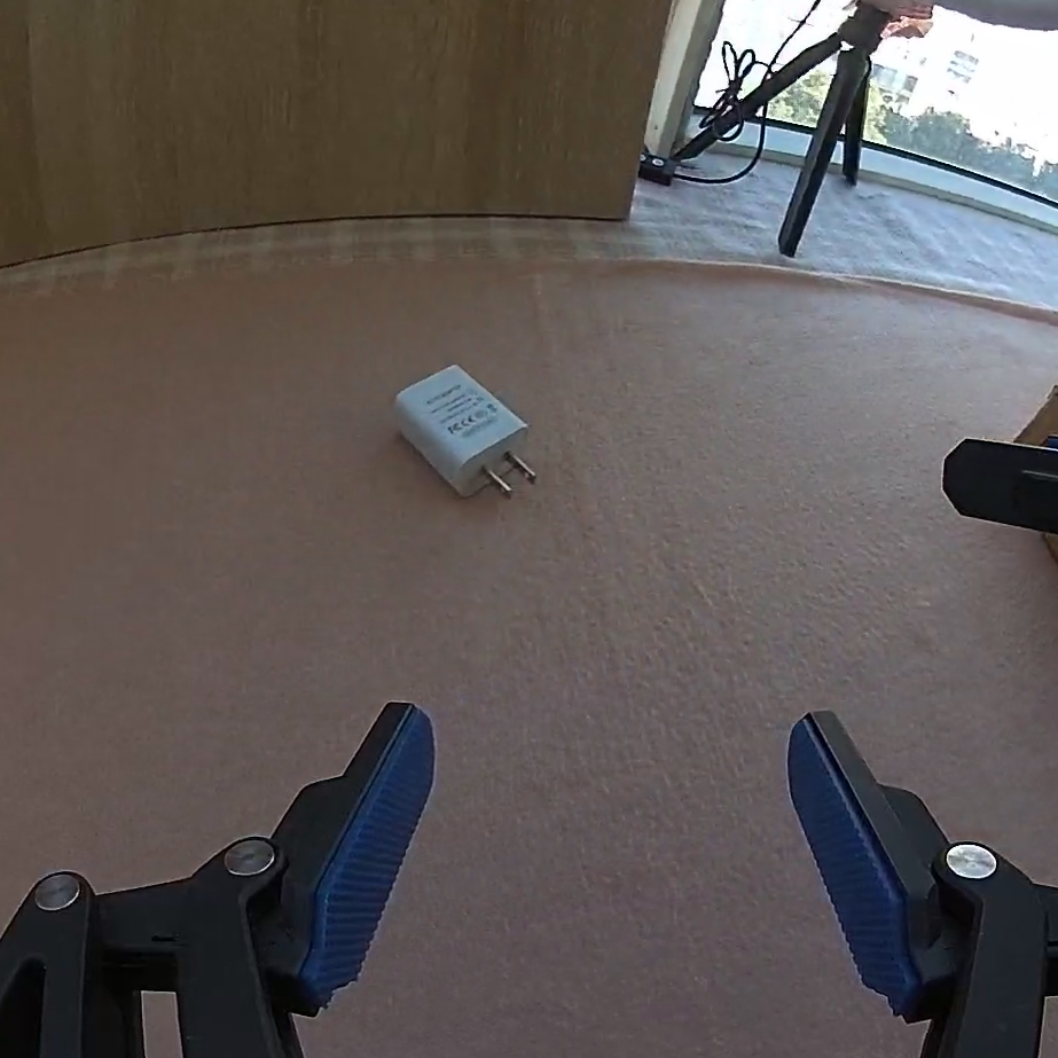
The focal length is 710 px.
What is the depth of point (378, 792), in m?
0.089
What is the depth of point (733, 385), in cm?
35.7
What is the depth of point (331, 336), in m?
0.323
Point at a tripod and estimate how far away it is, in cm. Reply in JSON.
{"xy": [837, 128], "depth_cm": 41.4}
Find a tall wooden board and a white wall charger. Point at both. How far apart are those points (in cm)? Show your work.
Tall wooden board: at (263, 1), depth ~ 26.7 cm
White wall charger: at (461, 430), depth ~ 27.5 cm
Gap in the image plane ~ 27.9 cm
Depth gap = 27.5 - 26.7 = 0.8 cm
Distance = sqrt(gap in the image plane**2 + depth gap**2) = sqrt(27.9**2 + 0.8**2) = 27.9 cm
